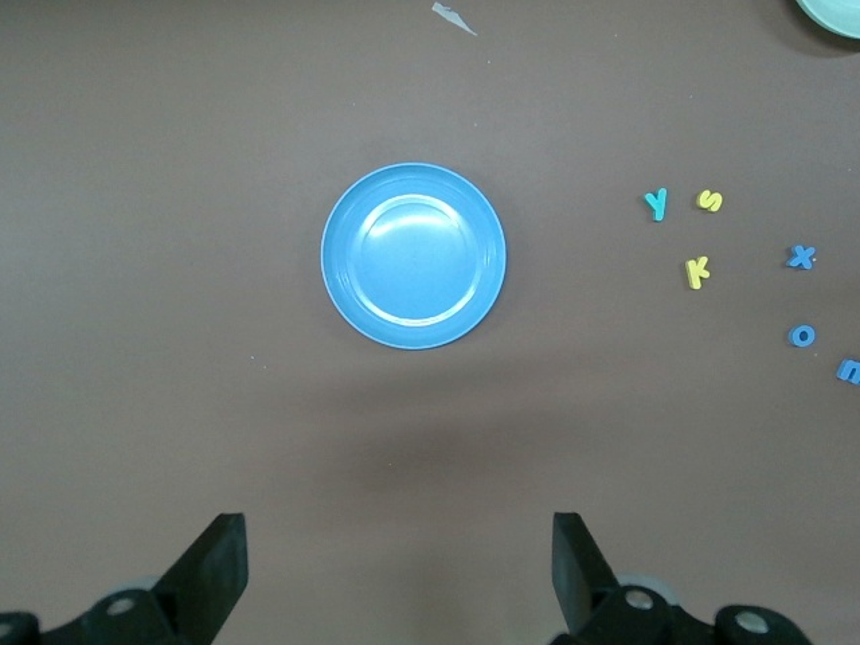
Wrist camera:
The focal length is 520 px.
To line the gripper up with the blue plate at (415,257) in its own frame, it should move 1.0 centimeters to the left and 10.4 centimeters up.
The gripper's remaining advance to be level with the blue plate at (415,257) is 41.7 centimeters.
